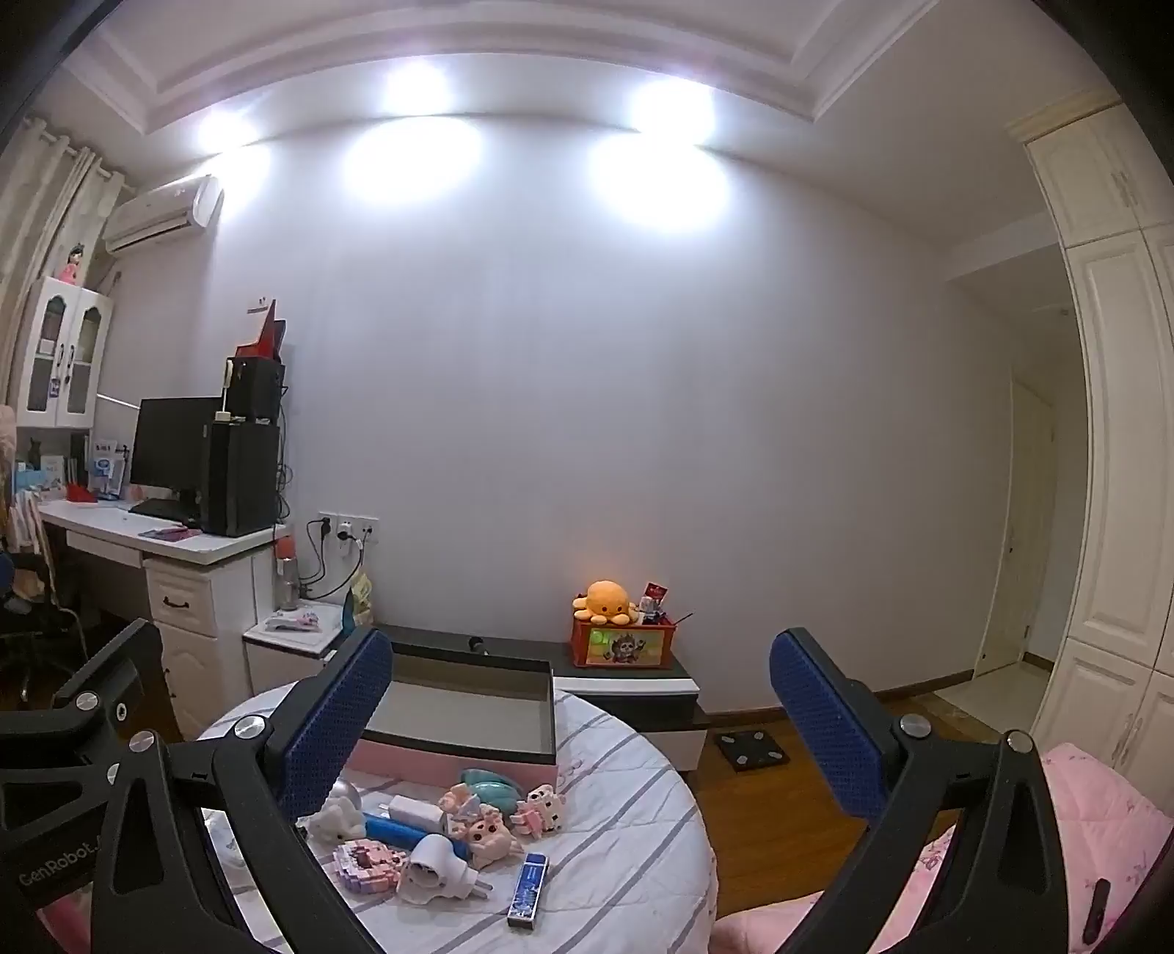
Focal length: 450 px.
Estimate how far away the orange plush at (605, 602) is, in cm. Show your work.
Physical span: about 19.1 cm
Endpoints: (573, 601), (630, 603)
Span in pixels = sqrt((630 - 573)^2 + (603 - 601)^2) = 57 px
Distance from the camera = focal length * physical span / span in pixels = 450 * 19.1 / 57 = 150.8 cm
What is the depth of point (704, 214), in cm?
156.5
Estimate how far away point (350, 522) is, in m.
1.490
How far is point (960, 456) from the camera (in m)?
1.822
